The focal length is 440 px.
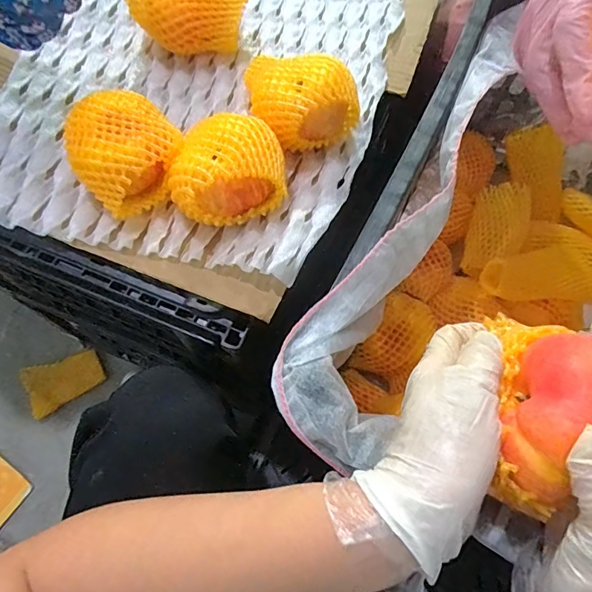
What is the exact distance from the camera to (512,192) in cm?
55.3

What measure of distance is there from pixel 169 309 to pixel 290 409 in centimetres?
14.2

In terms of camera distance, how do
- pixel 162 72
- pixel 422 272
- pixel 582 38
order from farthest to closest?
pixel 422 272, pixel 162 72, pixel 582 38

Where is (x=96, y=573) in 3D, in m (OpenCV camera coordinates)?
(-0.105, 0.146, 0.230)

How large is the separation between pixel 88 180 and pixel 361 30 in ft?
1.059

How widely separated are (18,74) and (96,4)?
13.1 centimetres

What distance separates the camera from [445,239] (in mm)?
560

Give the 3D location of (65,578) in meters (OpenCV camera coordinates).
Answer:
(-0.122, 0.149, 0.230)

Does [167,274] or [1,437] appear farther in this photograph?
[1,437]

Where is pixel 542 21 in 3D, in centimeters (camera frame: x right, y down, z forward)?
(16.3, -18.2, 29.3)

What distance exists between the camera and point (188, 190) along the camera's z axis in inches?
12.72

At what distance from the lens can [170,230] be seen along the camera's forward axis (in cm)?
36.3

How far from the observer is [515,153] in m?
0.564

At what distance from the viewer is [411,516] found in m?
0.190

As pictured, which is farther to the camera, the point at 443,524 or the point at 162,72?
the point at 162,72

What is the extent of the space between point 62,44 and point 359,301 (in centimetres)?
43.1

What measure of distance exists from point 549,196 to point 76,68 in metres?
0.568

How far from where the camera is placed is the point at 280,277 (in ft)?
1.071

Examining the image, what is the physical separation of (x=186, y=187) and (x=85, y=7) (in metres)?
0.327

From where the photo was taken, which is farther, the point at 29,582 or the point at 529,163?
the point at 529,163

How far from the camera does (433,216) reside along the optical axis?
12.98 inches

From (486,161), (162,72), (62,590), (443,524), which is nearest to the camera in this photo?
(443,524)

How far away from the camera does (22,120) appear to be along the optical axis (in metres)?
0.414
